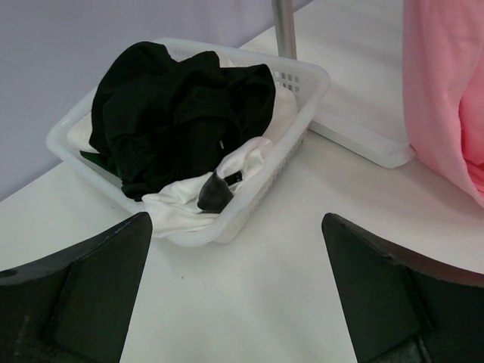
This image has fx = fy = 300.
<question>Report fingertip-to-black garment at (169,117) range. Report lengths in metres. Leave out the unit.</question>
<answer>0.192</answer>
<question>Report fingertip-to-white basket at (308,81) range. Report lengths in metres. Leave out the unit.</question>
<answer>0.269</answer>
<question>Report fingertip-to-cloth at (442,30) range. Report lengths in metres. Leave out the unit.</question>
<answer>0.211</answer>
